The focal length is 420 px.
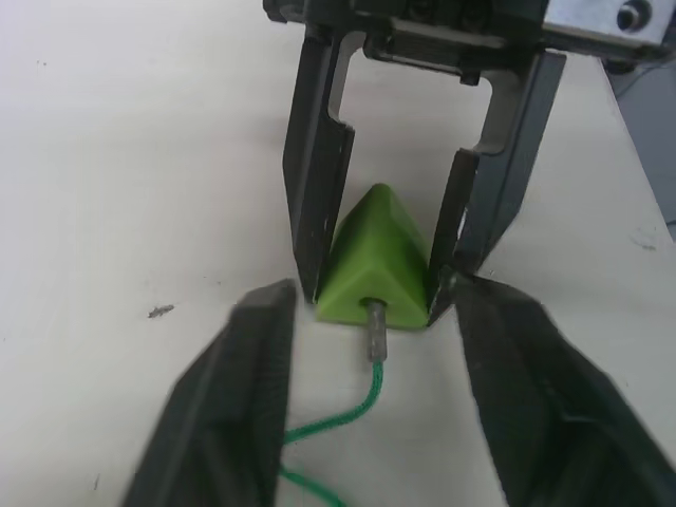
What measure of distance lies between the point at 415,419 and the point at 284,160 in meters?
0.070

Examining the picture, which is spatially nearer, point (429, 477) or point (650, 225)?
point (429, 477)

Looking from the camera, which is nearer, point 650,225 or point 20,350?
point 20,350

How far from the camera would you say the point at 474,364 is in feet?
0.264

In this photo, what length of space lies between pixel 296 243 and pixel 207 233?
42 mm

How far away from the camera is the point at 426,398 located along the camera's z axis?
104 millimetres

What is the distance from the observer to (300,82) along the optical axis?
95 millimetres

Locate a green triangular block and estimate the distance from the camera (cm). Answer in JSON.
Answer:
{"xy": [378, 257], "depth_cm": 9.9}

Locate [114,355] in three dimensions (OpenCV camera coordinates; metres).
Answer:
(-0.059, 0.027, 0.109)

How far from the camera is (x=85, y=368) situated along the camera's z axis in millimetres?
107

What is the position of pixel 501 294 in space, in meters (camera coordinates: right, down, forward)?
(0.031, 0.008, 0.079)

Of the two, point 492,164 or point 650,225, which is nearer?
point 492,164

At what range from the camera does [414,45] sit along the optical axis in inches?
3.70

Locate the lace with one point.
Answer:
(353,411)

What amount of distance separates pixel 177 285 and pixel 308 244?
0.045 metres

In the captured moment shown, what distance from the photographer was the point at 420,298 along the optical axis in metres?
0.107

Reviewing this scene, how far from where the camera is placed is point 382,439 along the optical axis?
98 mm

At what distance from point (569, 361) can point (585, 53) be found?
0.205 feet

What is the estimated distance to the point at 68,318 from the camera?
0.114 meters
